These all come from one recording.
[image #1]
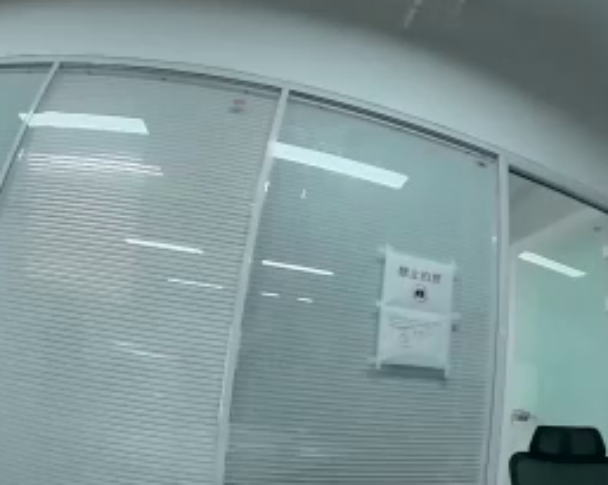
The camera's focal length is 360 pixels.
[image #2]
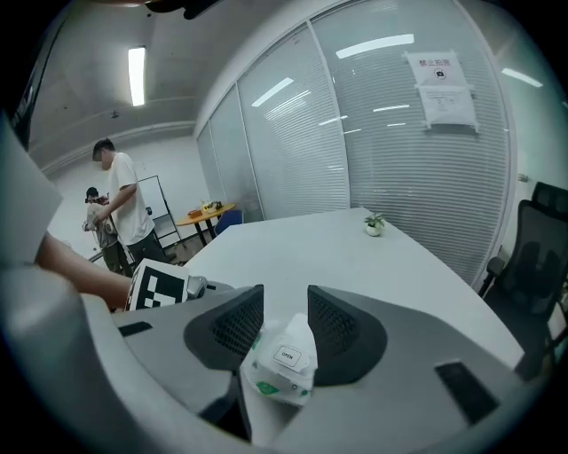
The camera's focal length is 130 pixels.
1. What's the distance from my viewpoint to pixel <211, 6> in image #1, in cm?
~188 cm
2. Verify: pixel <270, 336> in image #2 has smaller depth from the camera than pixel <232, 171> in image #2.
yes
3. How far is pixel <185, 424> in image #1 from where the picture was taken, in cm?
~118 cm
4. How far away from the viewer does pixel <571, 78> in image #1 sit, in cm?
~206 cm
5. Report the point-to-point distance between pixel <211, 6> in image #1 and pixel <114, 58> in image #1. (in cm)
~59 cm
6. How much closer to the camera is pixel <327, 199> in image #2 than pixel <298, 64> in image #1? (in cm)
70 cm
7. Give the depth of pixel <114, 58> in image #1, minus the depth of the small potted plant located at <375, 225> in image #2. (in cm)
121 cm
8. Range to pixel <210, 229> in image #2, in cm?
~197 cm
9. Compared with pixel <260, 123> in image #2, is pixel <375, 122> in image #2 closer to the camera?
yes
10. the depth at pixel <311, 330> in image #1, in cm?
~134 cm
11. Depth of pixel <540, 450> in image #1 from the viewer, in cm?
~121 cm
